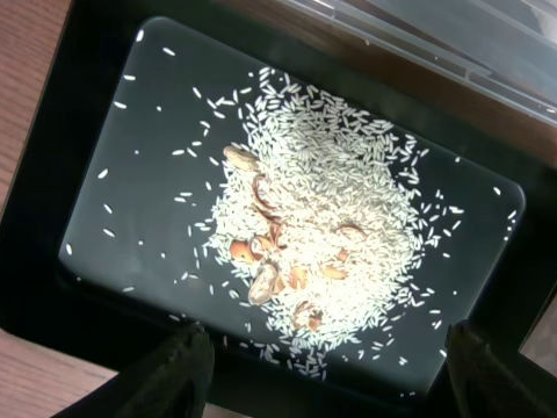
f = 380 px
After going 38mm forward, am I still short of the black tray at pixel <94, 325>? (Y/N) Y
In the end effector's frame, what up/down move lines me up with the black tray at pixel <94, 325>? 80mm down
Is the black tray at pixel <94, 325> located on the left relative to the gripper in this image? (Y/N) Y
